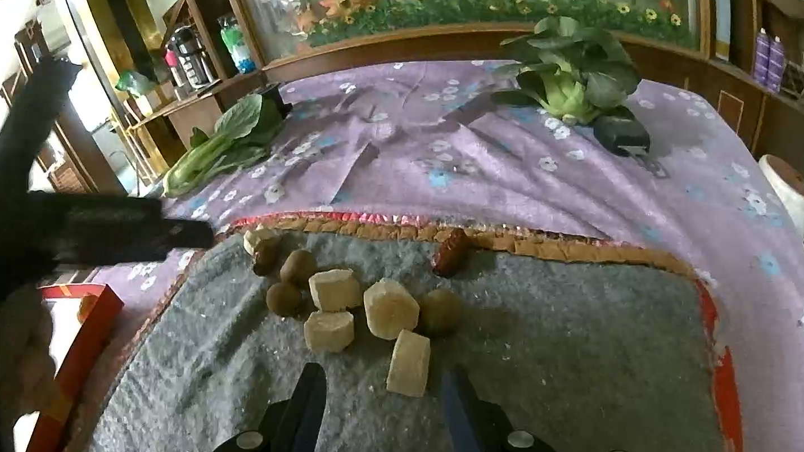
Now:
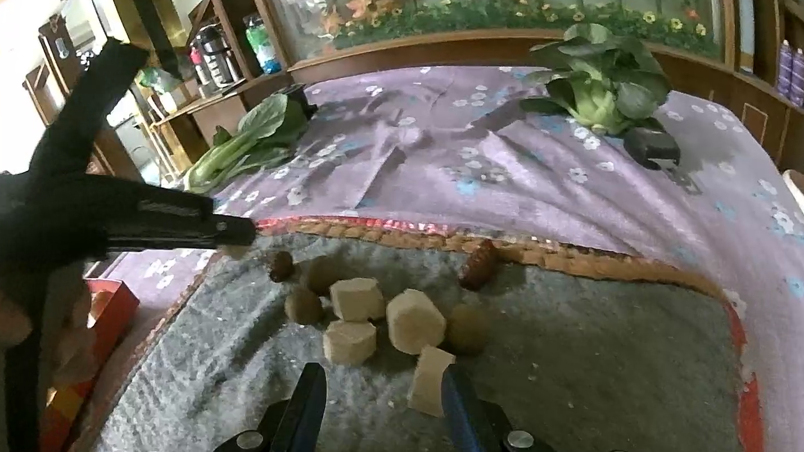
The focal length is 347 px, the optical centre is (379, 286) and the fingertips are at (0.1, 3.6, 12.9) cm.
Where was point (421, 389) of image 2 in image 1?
[398, 372]
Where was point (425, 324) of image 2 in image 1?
[400, 310]
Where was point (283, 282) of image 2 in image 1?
[264, 277]
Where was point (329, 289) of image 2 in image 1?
[308, 281]
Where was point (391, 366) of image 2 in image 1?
[369, 352]
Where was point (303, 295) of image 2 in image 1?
[283, 288]
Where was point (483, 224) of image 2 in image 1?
[455, 214]
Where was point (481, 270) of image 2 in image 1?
[453, 257]
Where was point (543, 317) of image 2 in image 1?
[515, 300]
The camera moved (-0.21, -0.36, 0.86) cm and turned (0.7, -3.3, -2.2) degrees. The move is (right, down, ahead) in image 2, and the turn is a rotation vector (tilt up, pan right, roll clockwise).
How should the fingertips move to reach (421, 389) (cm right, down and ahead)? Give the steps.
In image 1: (398, 372)
Lens distortion: too large to triangulate
Estimated depth ~ 14.6 cm
Right of the camera ~ 1.8 cm
Down from the camera ~ 4.5 cm
From the fingertips = (right, down, depth) - fingertips = (1.8, 4.5, 14.6) - (0.1, 3.6, 12.9) = (1.7, 0.9, 1.7) cm
Between the fingers? maybe
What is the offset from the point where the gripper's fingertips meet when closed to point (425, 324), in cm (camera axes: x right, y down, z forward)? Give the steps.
In image 1: (400, 310)
Lens distortion: small
With the camera's turn undone = (400, 310) rotated by (-0.7, 3.3, 2.2) degrees = (419, 316)
Disparity in y = 316 - 324 = -8 px, too small to triangulate
Estimated depth ~ 15.7 cm
Right of the camera = (x - centre x) * depth / focal length = (425 - 379) * 15.7 / 347 = 2.1 cm
Down from the camera = (y - centre y) * depth / focal length = (324 - 286) * 15.7 / 347 = 1.7 cm
From the fingertips = (right, down, depth) - fingertips = (2.1, 1.7, 15.7) - (0.1, 3.6, 12.9) = (2.0, -1.9, 2.8) cm
Between the fingers? no
